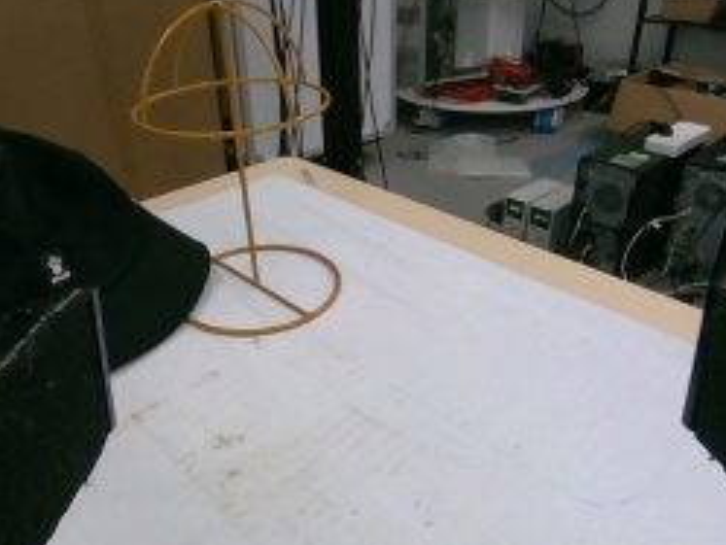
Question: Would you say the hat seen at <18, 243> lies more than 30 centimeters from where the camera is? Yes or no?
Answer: yes

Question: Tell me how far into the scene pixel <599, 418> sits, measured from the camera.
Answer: 44.5 centimeters

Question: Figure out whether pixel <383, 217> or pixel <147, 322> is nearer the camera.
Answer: pixel <147, 322>

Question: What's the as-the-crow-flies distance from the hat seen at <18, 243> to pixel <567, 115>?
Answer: 323.1 centimeters

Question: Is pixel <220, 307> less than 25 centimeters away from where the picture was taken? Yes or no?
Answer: no

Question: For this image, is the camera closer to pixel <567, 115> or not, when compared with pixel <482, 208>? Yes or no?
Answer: no

